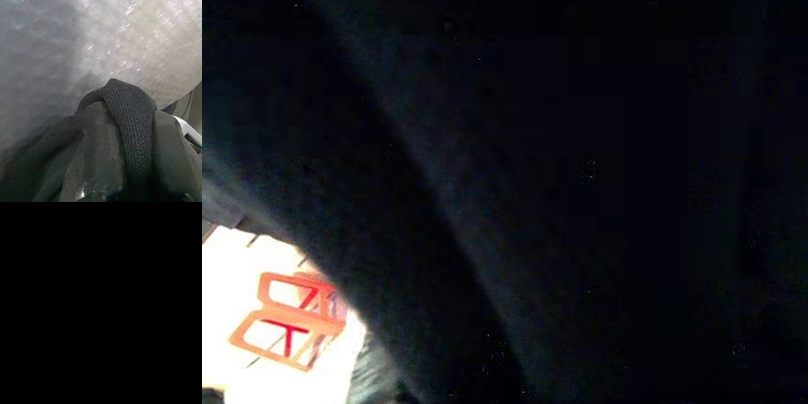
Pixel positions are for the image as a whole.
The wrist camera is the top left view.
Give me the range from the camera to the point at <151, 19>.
about 13 centimeters
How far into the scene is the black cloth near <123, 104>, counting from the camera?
about 8 centimeters
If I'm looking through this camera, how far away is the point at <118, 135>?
about 7 centimeters
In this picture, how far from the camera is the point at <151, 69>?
about 17 centimeters
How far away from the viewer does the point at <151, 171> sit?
about 6 centimeters
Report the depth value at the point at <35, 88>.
about 11 centimeters
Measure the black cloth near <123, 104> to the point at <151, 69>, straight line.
about 10 centimeters
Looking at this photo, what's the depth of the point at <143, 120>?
about 7 centimeters
